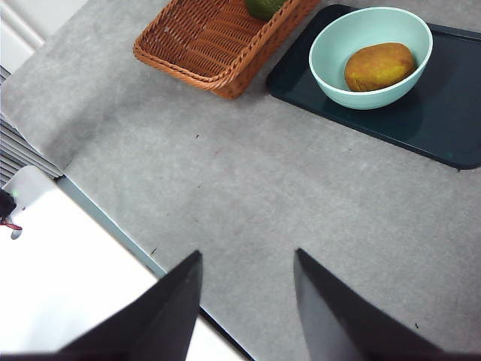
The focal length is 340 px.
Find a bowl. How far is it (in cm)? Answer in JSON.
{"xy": [366, 26], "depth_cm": 38.7}
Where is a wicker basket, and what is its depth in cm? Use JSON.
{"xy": [207, 43], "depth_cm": 52.3}
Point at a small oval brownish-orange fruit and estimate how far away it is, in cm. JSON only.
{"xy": [376, 67], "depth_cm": 35.0}
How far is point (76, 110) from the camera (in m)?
0.567
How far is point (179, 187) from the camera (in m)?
0.423
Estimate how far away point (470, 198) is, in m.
0.309
